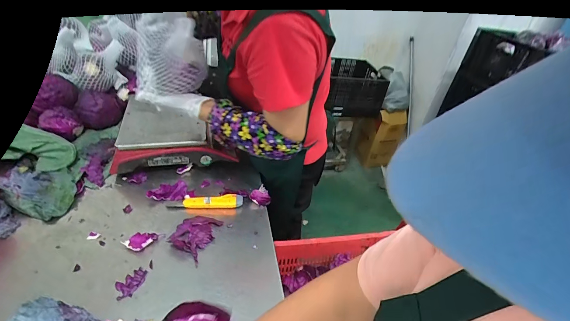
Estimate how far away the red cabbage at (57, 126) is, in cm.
78.2
